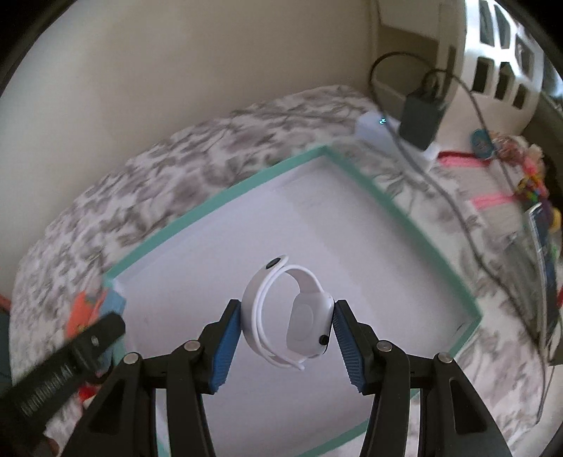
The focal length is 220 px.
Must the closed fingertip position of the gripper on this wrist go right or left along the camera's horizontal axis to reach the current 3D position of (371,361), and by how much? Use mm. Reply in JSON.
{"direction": "right", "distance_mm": 31}

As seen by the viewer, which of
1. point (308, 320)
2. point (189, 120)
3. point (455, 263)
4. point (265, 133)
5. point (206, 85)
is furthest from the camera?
point (189, 120)

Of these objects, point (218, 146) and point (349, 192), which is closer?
point (349, 192)

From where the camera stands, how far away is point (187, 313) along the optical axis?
17.9 centimetres

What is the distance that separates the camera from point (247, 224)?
0.700 feet

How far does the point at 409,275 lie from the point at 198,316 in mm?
190

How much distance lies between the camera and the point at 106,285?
174 mm

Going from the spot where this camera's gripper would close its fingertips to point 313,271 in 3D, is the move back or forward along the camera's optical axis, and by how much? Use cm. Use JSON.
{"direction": "forward", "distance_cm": 5.3}

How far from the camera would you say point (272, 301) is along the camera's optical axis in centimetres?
17.4

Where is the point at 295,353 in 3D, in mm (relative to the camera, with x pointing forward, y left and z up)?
(112, -5, -59)

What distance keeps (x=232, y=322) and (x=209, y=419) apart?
122 mm

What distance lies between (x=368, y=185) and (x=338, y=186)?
0.128 feet

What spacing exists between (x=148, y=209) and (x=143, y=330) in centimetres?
15.7

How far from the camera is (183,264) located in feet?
0.665

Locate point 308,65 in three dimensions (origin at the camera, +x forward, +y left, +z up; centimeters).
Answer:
(33.9, -4.8, 38.9)

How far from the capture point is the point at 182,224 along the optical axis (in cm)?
19.9

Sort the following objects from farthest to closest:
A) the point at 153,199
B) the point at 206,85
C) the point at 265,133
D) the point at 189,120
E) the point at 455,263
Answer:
the point at 189,120
the point at 206,85
the point at 265,133
the point at 153,199
the point at 455,263

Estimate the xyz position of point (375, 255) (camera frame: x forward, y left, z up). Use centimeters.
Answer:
(18.0, -8.0, -0.7)

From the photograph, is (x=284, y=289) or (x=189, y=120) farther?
(x=189, y=120)

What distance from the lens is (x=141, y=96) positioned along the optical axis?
282 mm

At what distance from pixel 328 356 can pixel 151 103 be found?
508mm

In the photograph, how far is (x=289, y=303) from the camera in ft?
0.563

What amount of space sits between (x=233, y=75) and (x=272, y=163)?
268 mm

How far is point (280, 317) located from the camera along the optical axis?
0.167 metres

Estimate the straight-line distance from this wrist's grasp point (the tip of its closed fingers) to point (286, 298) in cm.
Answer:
4.5

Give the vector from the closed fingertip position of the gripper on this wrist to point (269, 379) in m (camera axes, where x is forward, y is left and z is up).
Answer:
(0.016, 0.014, -0.065)

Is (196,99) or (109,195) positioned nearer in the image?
(109,195)
